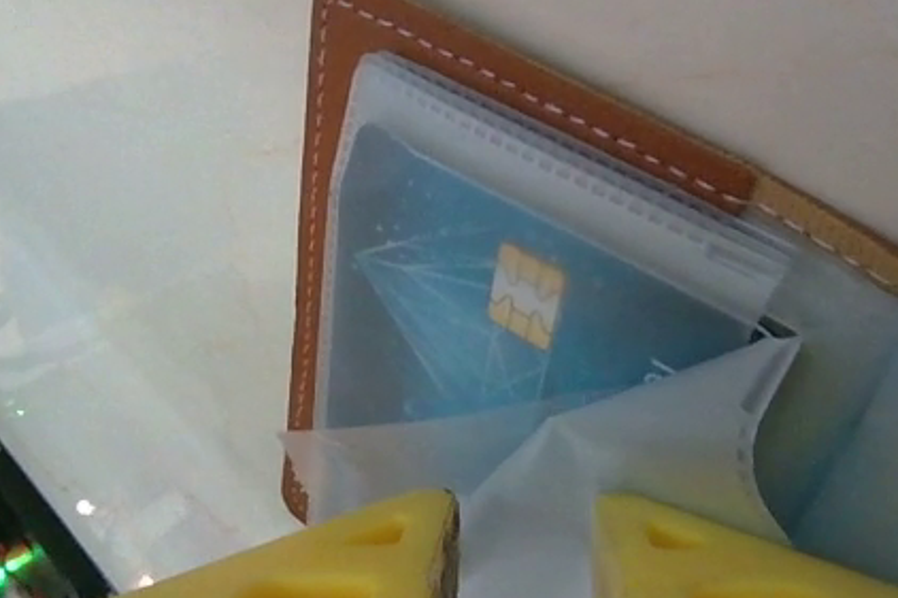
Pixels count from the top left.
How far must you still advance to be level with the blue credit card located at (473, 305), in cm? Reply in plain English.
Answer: The blue credit card located at (473, 305) lies ahead of the gripper tips, along the gripper axis, by 2.0 cm.
